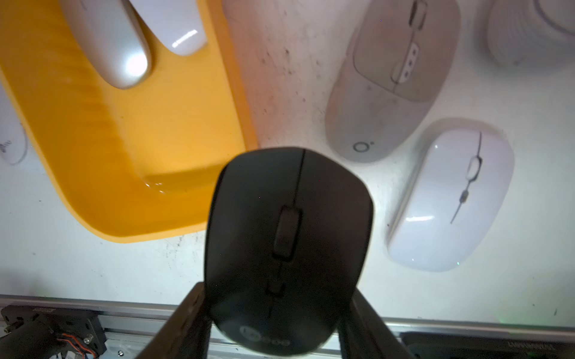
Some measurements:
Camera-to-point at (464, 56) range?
14.3 centimetres
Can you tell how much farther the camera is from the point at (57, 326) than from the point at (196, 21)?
15.4 centimetres
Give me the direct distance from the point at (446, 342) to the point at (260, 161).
26.8 centimetres
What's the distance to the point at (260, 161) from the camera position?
7.3 centimetres
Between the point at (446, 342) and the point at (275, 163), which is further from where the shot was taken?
the point at (446, 342)
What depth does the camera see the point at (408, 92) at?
12.3 centimetres
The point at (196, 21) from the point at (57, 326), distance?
45.9 centimetres
